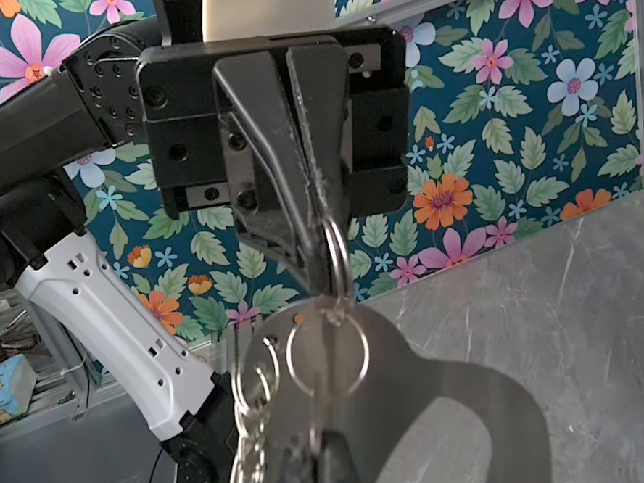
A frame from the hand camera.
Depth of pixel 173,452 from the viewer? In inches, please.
19.1 inches
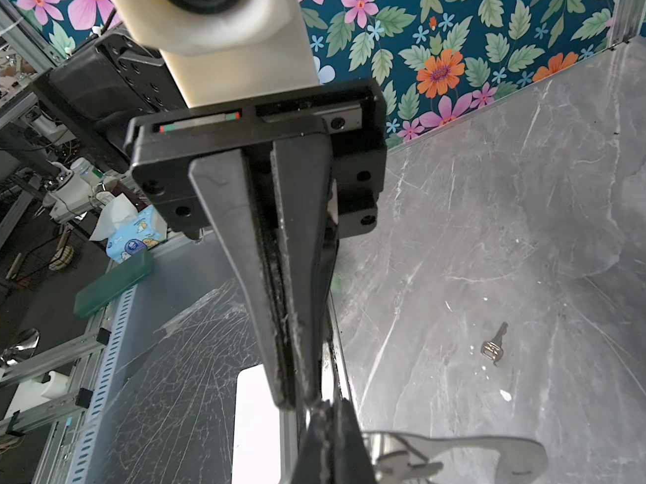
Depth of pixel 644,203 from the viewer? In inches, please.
17.9 inches
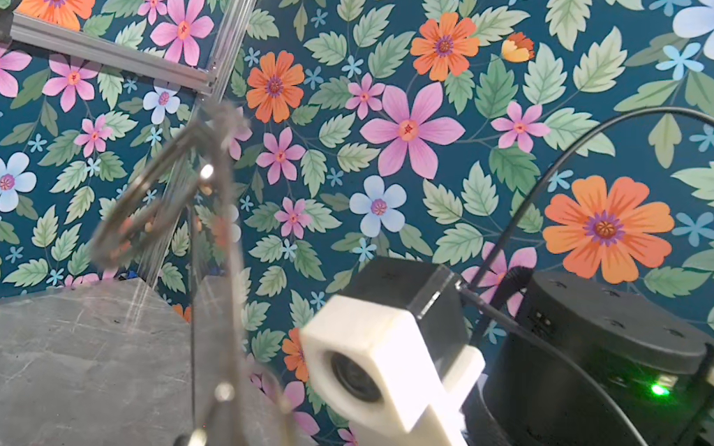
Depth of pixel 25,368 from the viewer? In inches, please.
21.1 inches
